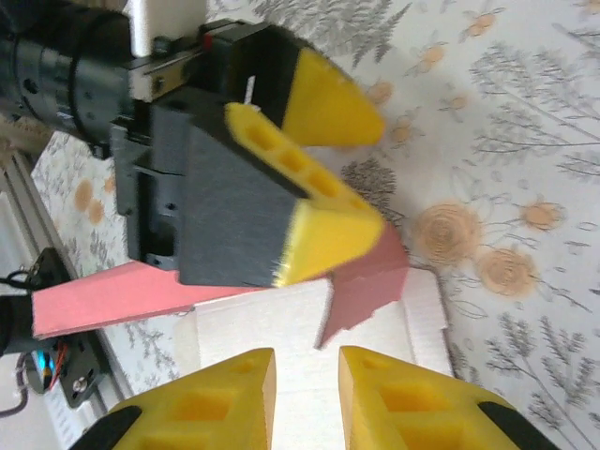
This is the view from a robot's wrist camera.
[INFO] real distance pixel (135,360) to pixel (217,380): 34.7 centimeters
[INFO] pixel (536,277) depth value: 20.8 centimeters
[INFO] Euclidean pixel (188,127)–pixel (427,385): 8.2 centimeters
[INFO] range to pixel (427,385): 7.0 centimeters
[INFO] pixel (386,429) camera range: 5.6 centimeters
